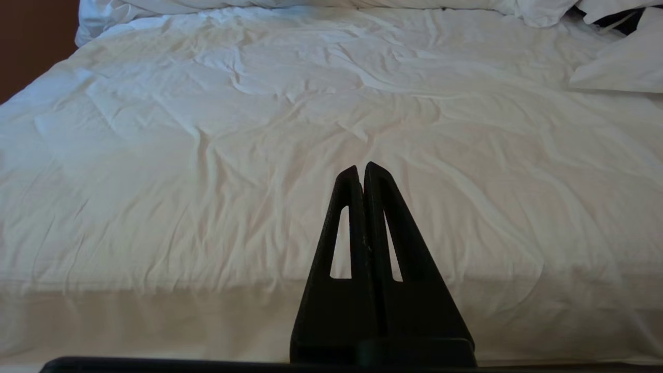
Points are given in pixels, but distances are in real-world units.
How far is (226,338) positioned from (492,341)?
0.39 meters

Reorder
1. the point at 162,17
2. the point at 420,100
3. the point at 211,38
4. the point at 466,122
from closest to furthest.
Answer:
the point at 466,122
the point at 420,100
the point at 211,38
the point at 162,17

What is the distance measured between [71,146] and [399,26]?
913 millimetres

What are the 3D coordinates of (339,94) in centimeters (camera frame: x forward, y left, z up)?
(73.1, -1.8, 21.1)

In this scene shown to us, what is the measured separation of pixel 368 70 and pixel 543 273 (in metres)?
0.58

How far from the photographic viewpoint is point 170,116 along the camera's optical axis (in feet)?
2.20

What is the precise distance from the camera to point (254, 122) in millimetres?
648

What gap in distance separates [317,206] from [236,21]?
88.5cm

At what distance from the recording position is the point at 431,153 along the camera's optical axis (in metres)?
0.56

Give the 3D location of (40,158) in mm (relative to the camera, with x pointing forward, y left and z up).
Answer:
(581, 507, 57)

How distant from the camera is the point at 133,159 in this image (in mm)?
570

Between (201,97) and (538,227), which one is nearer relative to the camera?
(538,227)

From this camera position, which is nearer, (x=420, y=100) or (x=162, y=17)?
(x=420, y=100)

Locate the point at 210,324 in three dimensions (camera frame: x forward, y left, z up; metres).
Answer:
(0.479, 0.173, -0.191)

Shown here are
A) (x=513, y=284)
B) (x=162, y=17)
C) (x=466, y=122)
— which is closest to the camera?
(x=513, y=284)

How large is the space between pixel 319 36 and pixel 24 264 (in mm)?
860

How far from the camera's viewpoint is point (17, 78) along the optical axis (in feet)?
5.25

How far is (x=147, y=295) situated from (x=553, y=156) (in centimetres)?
65.3

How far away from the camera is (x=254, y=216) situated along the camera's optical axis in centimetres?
47.5

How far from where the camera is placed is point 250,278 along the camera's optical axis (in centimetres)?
43.5

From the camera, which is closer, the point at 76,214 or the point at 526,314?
the point at 526,314

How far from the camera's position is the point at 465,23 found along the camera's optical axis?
1.03m

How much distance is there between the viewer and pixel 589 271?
0.42m
